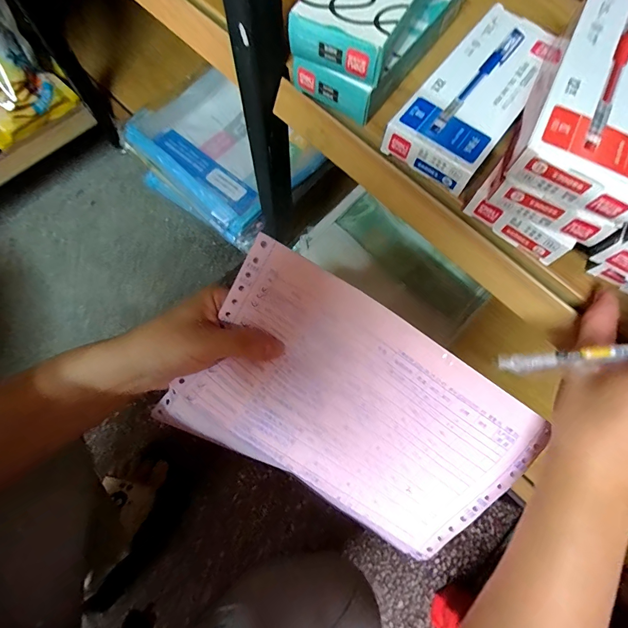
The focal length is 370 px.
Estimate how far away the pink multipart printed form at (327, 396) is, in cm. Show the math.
Endpoints: (218, 311), (513, 484)
Real span ≈ 24.5 cm
Span in the image = √((513 − 218)² + (484 − 311)²) = 342 px
Depth = focal length × real span / span in the image = 370 × 24.5 / 342 = 26.5 cm
